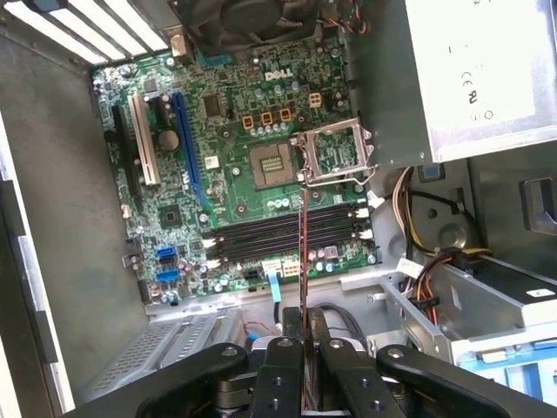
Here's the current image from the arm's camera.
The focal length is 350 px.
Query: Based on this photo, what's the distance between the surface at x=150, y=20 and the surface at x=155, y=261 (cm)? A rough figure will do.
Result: Around 22 cm
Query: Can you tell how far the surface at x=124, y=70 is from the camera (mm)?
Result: Around 335 mm
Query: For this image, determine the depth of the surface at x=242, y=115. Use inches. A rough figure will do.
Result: Around 13 in
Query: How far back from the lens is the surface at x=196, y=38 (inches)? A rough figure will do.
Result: Around 10 in
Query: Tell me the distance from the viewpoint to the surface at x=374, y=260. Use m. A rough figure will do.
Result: Around 0.34 m
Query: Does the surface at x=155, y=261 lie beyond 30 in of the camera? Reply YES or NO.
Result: NO
